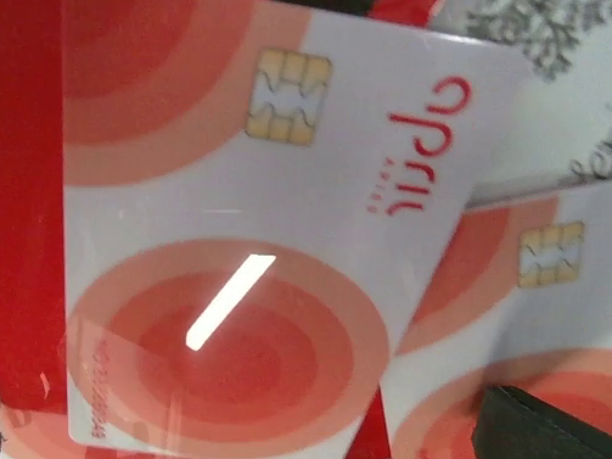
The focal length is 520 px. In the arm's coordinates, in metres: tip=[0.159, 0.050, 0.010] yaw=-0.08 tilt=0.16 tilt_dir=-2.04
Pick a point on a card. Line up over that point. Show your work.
Card: pixel (276, 147)
Going straight down, the gripper lands at: (242, 407)
Gap right in the picture ≈ 0.006 m
Gap up in the picture ≈ 0.053 m
Picture right, in the arm's axes = (cos(yaw), sin(yaw)) = (cos(-0.08), sin(-0.08)) = (0.997, -0.080)
Picture up, in the arm's axes = (-sin(yaw), cos(yaw)) = (0.080, 0.997)
Move = gap right × picture right + gap up × picture up = 0.006 × (0.997, -0.080) + 0.053 × (0.080, 0.997) = (0.010, 0.052) m
Goal = tip + move = (0.159, 0.050) + (0.010, 0.052) = (0.169, 0.102) m
Distance to move = √(0.010² + 0.052²) = 0.053 m
Lined up before moving (within 0.02 m)? 0.053 ≥ 0.02, so no
